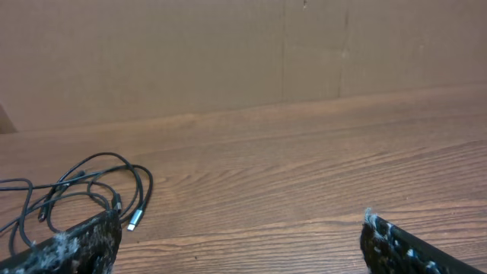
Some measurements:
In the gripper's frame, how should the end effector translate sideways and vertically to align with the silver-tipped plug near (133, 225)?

Move 0.141 metres left and 0.166 metres down.

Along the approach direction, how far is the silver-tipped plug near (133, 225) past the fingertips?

Looks like 0.161 metres.

